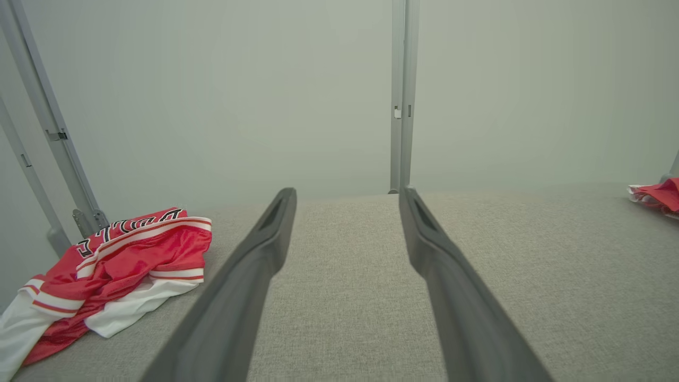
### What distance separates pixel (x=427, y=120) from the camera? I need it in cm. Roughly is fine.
78 cm

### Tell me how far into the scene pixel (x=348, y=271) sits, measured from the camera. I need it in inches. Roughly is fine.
12 in

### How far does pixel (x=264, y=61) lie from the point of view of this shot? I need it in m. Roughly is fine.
0.69 m

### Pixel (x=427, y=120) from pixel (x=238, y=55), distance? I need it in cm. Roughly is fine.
56 cm

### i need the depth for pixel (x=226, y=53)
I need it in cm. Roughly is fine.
68 cm

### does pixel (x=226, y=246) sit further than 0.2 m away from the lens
yep

